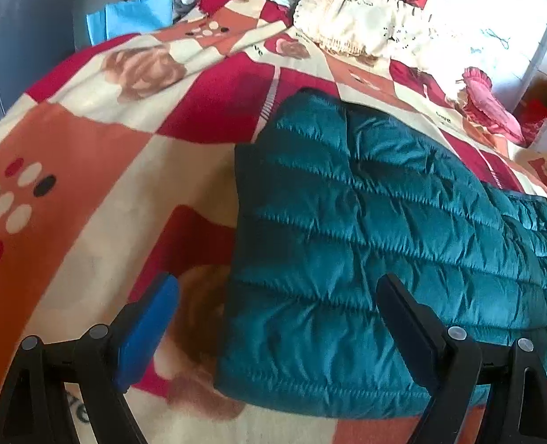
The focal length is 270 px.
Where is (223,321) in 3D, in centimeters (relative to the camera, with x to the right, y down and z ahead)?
(-2.9, 5.8, 14.9)

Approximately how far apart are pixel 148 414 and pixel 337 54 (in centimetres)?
98.7

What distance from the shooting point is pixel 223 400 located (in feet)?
0.52

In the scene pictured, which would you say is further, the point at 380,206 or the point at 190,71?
the point at 190,71

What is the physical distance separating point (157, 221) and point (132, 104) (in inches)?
8.38

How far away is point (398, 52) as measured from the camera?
0.76m

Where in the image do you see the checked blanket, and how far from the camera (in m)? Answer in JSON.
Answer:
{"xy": [59, 147], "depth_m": 0.257}

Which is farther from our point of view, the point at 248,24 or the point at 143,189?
the point at 248,24

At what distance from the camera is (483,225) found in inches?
6.70

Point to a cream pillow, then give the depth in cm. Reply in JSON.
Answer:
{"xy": [352, 14], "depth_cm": 71.4}

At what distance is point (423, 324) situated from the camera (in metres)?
0.07

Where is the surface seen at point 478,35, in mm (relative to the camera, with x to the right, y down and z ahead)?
(888, -788, 714)

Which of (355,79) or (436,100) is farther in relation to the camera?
(436,100)

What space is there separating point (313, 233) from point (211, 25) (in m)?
0.78

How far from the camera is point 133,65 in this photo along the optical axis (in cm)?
36.5

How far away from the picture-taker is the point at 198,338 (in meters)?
0.18

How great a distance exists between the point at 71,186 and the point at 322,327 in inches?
10.88

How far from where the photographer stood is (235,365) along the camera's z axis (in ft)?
0.43

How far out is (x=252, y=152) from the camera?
0.23 meters
